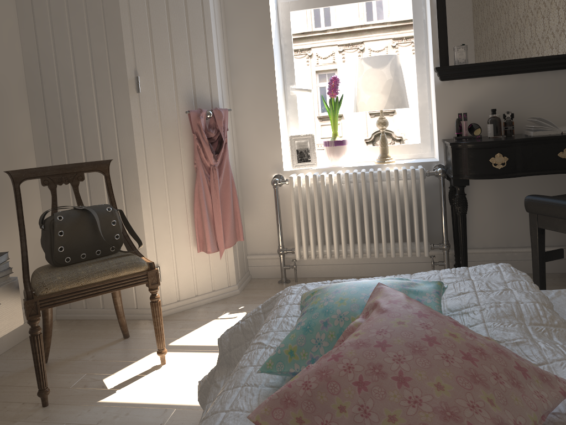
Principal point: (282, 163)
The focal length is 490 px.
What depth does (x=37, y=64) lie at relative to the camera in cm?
265

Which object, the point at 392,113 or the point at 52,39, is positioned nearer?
the point at 52,39

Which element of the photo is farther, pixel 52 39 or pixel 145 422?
pixel 52 39

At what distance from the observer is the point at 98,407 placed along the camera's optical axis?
6.02ft

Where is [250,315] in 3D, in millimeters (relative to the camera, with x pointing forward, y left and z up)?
(1538, 102, -478)

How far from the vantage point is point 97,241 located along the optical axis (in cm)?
211

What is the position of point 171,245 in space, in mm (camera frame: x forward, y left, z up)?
(2708, 621, -458)

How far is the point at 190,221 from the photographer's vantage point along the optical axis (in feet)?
9.09

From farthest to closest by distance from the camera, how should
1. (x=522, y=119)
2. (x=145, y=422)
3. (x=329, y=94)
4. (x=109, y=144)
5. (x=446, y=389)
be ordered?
(x=329, y=94)
(x=522, y=119)
(x=109, y=144)
(x=145, y=422)
(x=446, y=389)

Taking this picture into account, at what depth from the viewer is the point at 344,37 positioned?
320cm

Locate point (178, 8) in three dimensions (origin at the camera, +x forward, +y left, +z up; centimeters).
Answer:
(270, 58, 86)

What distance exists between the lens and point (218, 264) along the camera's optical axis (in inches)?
113

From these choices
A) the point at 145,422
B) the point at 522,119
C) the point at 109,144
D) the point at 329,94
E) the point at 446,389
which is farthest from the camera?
the point at 329,94

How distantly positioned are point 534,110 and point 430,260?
1057mm

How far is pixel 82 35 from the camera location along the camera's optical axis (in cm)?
258

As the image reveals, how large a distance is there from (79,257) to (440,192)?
1.94 metres

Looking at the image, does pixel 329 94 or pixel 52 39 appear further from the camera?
pixel 329 94

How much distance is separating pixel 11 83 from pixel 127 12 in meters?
0.72

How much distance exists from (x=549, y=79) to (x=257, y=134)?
1.73m

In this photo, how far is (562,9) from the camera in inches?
106

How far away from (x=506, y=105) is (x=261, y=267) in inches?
70.2

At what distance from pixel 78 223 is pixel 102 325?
85 centimetres

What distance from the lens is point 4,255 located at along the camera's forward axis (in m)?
2.07
